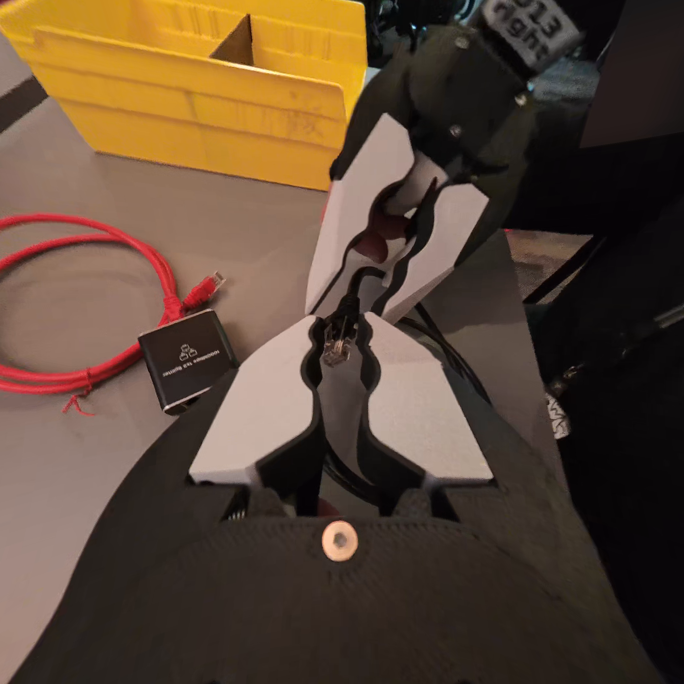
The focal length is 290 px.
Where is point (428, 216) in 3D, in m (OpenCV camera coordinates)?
(0.045, -0.066, 0.151)

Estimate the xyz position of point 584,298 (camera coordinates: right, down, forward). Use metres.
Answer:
(0.208, -0.038, 0.246)

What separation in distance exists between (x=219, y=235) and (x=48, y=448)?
20.7cm

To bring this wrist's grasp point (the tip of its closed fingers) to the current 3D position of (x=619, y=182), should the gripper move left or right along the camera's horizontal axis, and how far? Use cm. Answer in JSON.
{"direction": "right", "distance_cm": 24.5}

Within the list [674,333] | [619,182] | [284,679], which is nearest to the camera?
[284,679]

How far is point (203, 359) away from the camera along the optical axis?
0.193m

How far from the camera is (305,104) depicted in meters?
0.246

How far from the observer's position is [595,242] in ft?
1.766

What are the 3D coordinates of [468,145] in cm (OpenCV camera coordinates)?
(6.3, -9.8, 14.4)

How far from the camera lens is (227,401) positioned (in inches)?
3.20

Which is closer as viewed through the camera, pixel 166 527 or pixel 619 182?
pixel 166 527

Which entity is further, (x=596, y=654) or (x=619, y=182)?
(x=619, y=182)

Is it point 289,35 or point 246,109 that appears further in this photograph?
point 289,35

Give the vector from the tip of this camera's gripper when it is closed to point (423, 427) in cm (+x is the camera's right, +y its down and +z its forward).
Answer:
(2.1, 3.3, -6.9)

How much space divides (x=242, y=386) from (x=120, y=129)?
36.0 cm

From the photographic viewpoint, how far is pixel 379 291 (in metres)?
0.266

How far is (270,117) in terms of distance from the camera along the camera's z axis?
259mm

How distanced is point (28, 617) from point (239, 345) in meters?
0.176

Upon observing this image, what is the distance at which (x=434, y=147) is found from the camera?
0.495 feet

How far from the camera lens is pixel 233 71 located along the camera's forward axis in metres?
0.230

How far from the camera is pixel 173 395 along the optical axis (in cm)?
18.2

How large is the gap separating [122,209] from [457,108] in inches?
12.02

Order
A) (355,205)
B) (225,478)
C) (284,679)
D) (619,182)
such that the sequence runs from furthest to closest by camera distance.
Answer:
1. (619,182)
2. (355,205)
3. (225,478)
4. (284,679)

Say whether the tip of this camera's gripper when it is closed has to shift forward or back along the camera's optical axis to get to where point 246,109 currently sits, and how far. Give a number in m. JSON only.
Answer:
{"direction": "forward", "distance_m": 0.113}

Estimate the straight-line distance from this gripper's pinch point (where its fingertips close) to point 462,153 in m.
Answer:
0.105

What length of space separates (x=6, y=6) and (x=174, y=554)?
43.0 centimetres

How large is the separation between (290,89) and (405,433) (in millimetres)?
290
